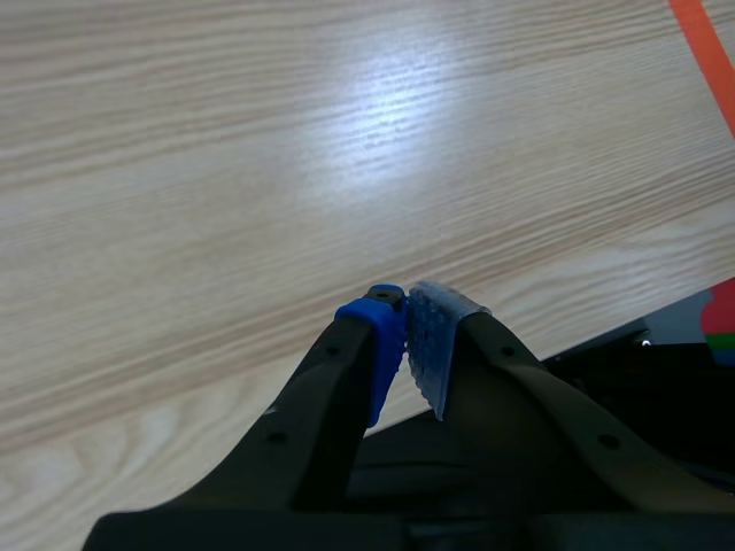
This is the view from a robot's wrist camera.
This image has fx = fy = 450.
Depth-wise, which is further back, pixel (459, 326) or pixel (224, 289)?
pixel (224, 289)
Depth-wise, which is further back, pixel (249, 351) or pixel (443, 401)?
pixel (249, 351)
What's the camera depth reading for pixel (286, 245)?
17.0 centimeters
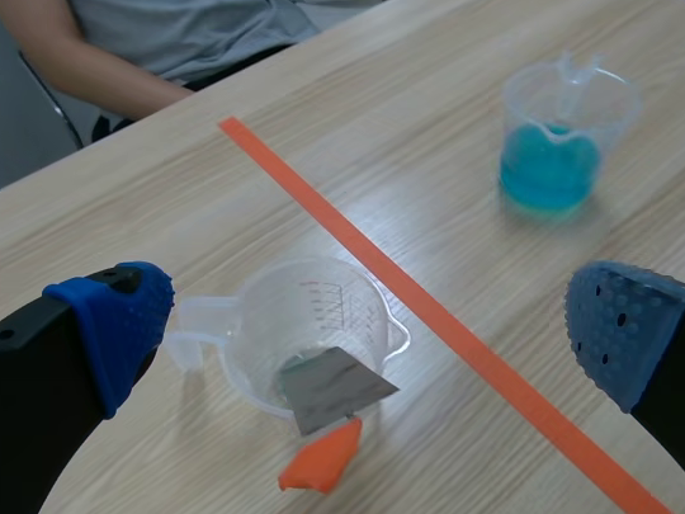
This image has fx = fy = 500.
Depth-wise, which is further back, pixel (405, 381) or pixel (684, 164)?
pixel (684, 164)
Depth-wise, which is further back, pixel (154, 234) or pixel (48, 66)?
pixel (48, 66)
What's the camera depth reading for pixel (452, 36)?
58.1 centimeters
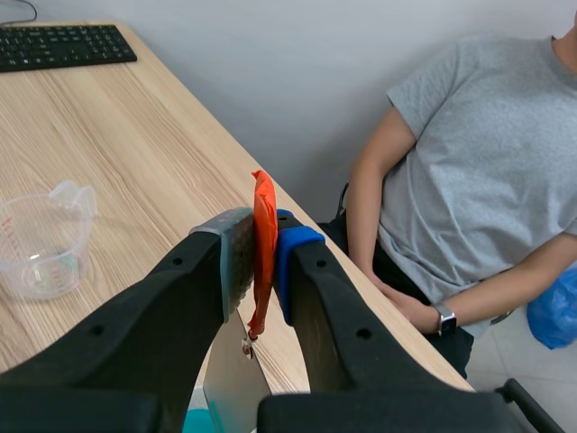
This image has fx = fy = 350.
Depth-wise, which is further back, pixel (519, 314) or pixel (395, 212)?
pixel (519, 314)
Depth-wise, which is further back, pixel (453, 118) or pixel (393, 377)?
pixel (453, 118)
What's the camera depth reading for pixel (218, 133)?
65.3 centimeters
